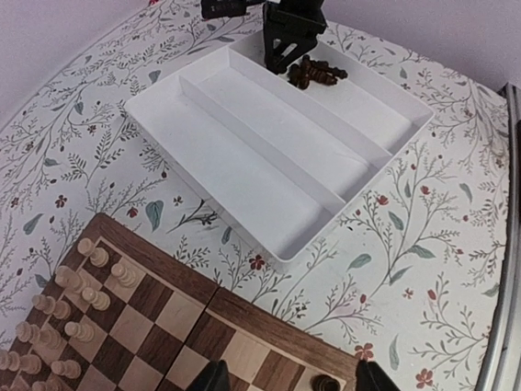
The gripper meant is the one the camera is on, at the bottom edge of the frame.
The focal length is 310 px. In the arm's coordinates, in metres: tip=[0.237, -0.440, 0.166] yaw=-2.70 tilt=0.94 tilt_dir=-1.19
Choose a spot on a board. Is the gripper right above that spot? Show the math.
Board: pixel (170, 324)
Spot straight below the gripper: (277, 373)
Gap right in the picture ≈ -0.083 m
Gap up in the picture ≈ 0.033 m
Picture right, in the arm's axes = (cos(yaw), sin(yaw)) = (cos(-2.70), sin(-2.70)) = (-0.904, -0.427)
Picture up, in the arm's axes = (-sin(yaw), cos(yaw)) = (0.427, -0.904)
Move = gap right · picture right + gap up · picture up = -0.083 · (-0.904, -0.427) + 0.033 · (0.427, -0.904) = (0.089, 0.006) m
Goal = tip + move = (0.237, -0.440) + (0.089, 0.006) = (0.326, -0.434) m
Length of the move = √(0.089² + 0.006²) = 0.089 m
Lined up (within 0.02 m)? 0.089 ≥ 0.02, so no
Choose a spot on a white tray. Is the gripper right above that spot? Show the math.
White tray: pixel (280, 154)
Spot straight below the gripper: (277, 373)
Gap right in the picture ≈ 0.000 m
Gap up in the picture ≈ 0.199 m
Picture right, in the arm's axes = (cos(yaw), sin(yaw)) = (cos(-2.70), sin(-2.70)) = (-0.904, -0.427)
Picture up, in the arm's axes = (-sin(yaw), cos(yaw)) = (0.427, -0.904)
Move = gap right · picture right + gap up · picture up = 0.000 · (-0.904, -0.427) + 0.199 · (0.427, -0.904) = (0.085, -0.180) m
Goal = tip + move = (0.237, -0.440) + (0.085, -0.180) = (0.322, -0.620) m
Length of the move = √(0.085² + (-0.180)²) = 0.199 m
Lined up (within 0.02 m)? 0.199 ≥ 0.02, so no
